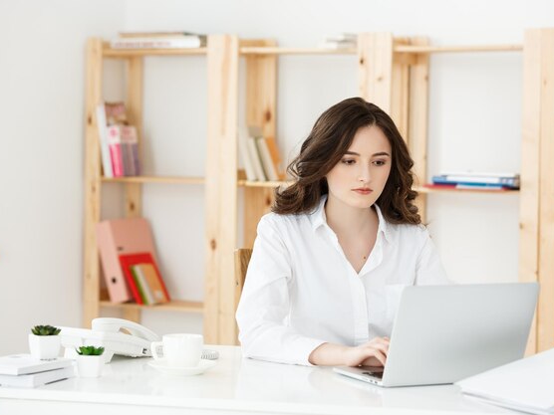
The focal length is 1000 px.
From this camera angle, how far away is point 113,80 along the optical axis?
4771mm

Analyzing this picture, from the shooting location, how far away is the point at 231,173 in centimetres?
431

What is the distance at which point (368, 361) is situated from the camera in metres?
2.12

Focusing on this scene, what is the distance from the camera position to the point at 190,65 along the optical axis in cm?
475

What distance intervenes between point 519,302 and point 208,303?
2537 millimetres

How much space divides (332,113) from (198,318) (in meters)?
2.41

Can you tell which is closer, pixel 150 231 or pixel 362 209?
pixel 362 209

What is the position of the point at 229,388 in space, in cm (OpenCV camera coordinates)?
(-9, 34, 188)

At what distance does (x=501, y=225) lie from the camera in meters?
4.23

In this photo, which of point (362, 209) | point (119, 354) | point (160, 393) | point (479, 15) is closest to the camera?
point (160, 393)

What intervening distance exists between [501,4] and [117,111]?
5.88ft

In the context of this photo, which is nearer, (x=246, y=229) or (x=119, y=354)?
(x=119, y=354)

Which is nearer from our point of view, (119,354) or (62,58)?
(119,354)

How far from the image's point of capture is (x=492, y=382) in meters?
1.77

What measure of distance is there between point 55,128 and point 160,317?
3.54ft

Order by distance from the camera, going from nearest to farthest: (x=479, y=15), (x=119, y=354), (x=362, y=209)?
(x=119, y=354) < (x=362, y=209) < (x=479, y=15)

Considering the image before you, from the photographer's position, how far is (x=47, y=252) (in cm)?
437

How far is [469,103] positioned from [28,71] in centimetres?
187

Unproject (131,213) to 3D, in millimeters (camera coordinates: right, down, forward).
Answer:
(-705, 29, 4832)

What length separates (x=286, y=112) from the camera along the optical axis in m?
4.56

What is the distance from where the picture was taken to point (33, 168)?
4.24 metres

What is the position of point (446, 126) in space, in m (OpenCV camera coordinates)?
(0.73, -0.35, 4.31)

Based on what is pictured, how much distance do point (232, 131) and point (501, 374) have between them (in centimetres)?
266
